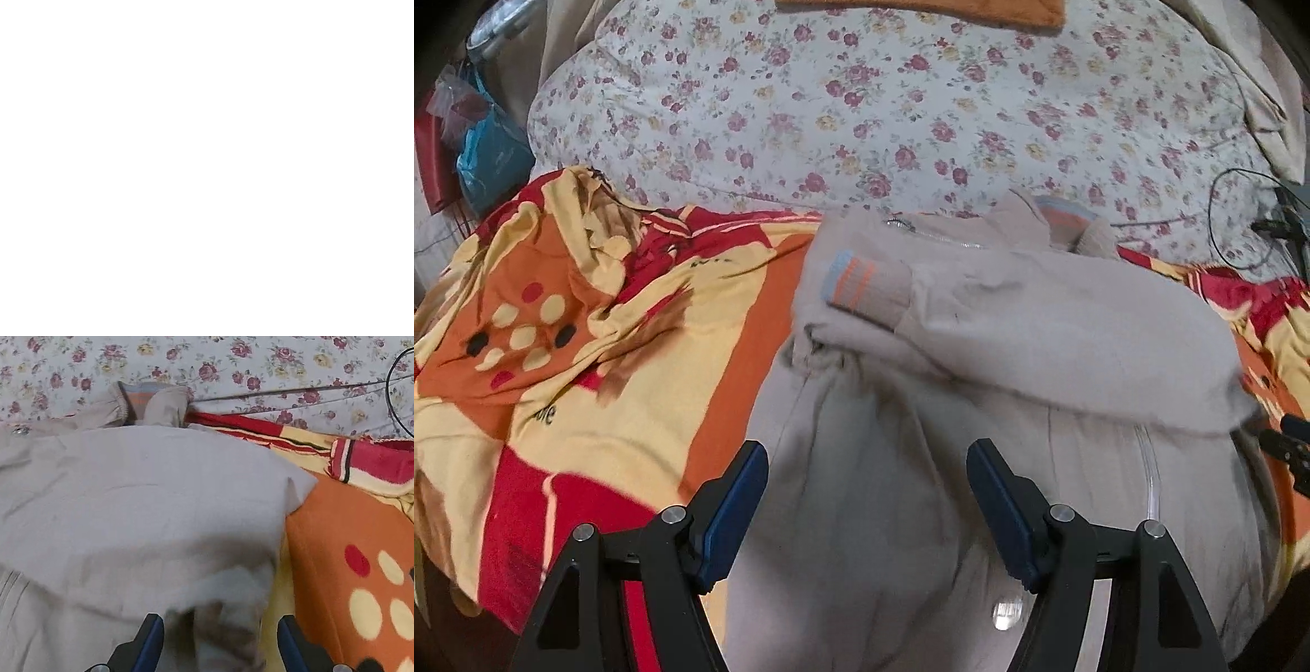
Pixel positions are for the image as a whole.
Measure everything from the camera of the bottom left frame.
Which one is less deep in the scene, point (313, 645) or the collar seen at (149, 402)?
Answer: point (313, 645)
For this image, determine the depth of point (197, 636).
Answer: about 129 mm
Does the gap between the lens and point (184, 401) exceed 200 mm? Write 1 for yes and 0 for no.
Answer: 1
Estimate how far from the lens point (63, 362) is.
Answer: about 358 mm
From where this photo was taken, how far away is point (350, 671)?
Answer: about 62 mm
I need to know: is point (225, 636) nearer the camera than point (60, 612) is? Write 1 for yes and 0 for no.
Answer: 1
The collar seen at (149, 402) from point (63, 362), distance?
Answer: about 224 mm
